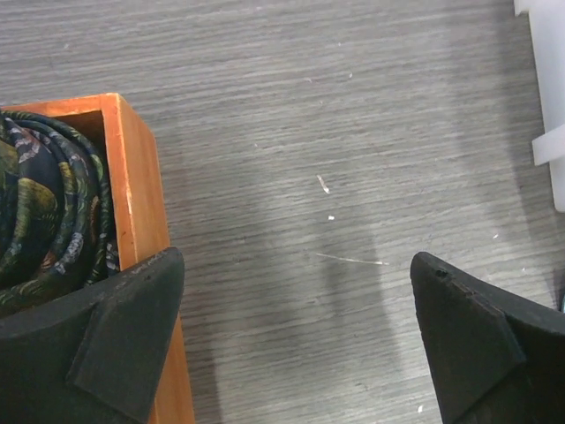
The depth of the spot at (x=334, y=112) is 20.1 centimetres.
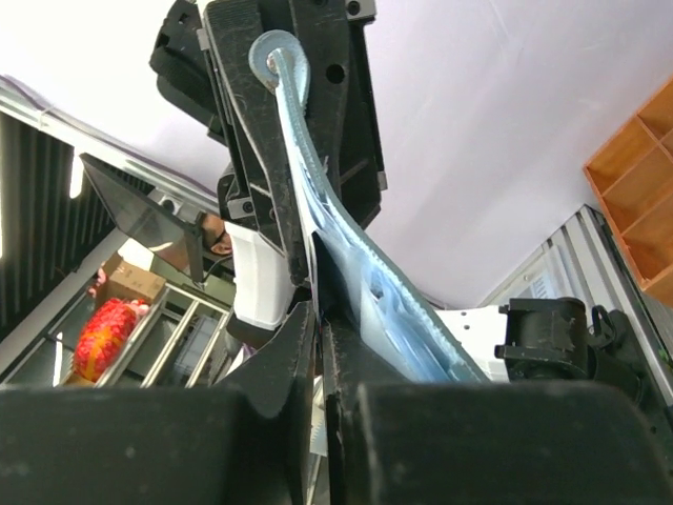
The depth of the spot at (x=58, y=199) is 360.4 centimetres.
